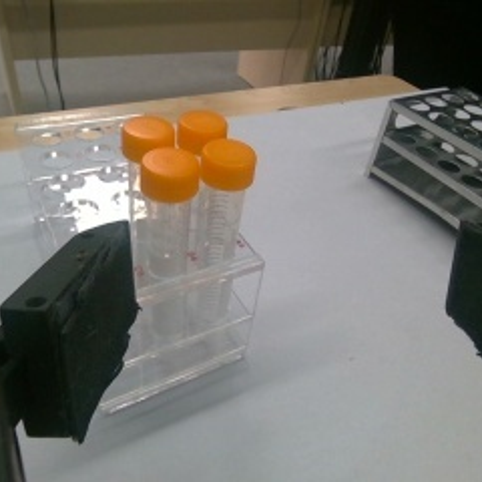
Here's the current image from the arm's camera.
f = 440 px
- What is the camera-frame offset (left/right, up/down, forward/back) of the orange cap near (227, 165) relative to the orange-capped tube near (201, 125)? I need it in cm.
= right 1.1 / down 1.9 / back 1.8
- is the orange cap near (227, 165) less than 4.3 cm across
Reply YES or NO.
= YES.
